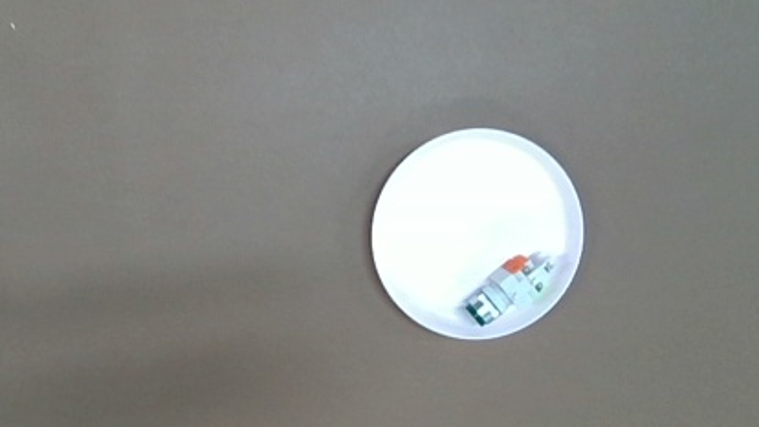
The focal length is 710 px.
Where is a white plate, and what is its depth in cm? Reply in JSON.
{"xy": [475, 198], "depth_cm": 62.4}
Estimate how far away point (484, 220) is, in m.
0.627
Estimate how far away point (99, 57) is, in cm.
62.0
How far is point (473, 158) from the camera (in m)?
0.620
